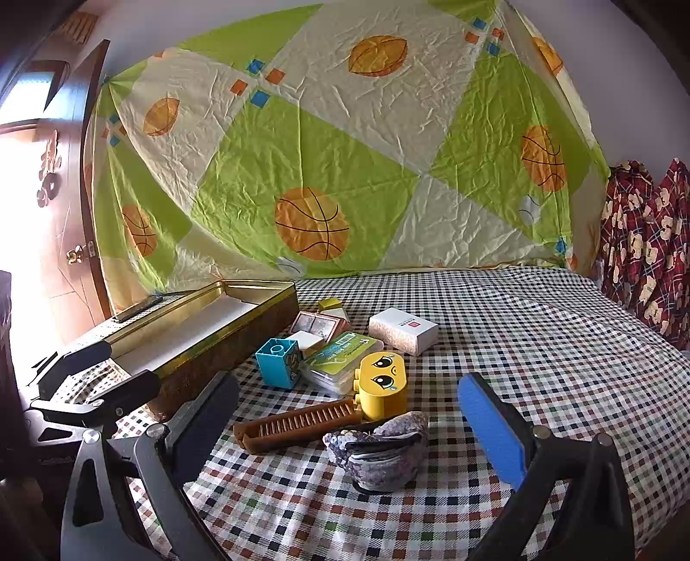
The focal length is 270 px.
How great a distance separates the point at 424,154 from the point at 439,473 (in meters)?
0.520

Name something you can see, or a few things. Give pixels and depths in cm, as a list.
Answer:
- yellow block [381,383]: 19.4 cm
- shell [379,449]: 13.5 cm
- green case [340,358]: 24.5 cm
- blue block [278,362]: 23.0 cm
- picture tile [318,323]: 31.6 cm
- brown comb [297,425]: 18.3 cm

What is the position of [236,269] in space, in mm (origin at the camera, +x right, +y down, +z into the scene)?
(-272, -68, 609)

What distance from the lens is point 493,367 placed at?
235mm

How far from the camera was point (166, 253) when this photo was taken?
589mm

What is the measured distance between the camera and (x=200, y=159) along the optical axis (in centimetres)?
48.7

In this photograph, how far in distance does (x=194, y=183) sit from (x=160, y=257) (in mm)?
235

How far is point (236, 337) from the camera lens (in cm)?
29.1

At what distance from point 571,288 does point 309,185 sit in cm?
56.2

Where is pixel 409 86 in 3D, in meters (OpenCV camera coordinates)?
(0.126, -0.436, 0.410)

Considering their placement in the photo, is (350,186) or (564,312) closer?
(564,312)

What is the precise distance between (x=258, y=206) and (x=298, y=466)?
1.662 feet

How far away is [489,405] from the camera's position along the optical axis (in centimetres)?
8.1

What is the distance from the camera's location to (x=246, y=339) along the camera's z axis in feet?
1.004

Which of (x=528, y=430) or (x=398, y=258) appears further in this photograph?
(x=398, y=258)

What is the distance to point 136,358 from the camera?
0.953ft

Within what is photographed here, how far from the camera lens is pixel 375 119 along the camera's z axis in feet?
1.457

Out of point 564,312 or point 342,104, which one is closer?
point 564,312
